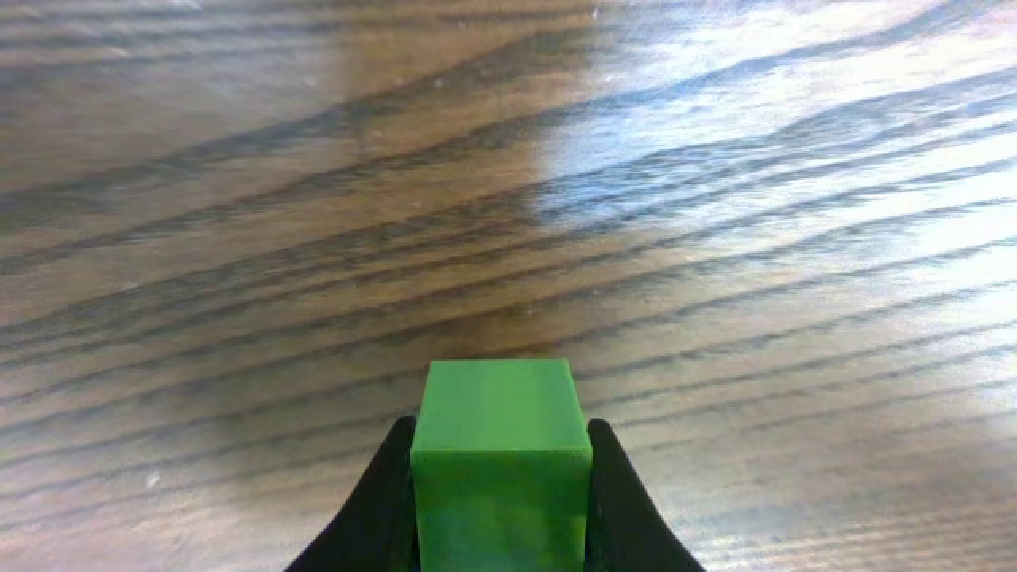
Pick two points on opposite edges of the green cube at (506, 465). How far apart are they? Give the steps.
Physical size ≈ 2.6 cm
Edges: (412, 465), (590, 465)
Apparent size = 590 - 412 = 178 px
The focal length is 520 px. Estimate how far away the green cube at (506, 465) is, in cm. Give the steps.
Distance from the camera = focal length * physical size / apparent size = 520 * 2.6 / 178 = 7.6 cm
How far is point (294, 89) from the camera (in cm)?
9.0
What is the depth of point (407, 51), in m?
0.089
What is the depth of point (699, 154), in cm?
9.9
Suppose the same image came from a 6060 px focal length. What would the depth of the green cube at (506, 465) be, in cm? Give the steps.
Distance from the camera = focal length * physical size / apparent size = 6060 * 2.6 / 178 = 88.5 cm
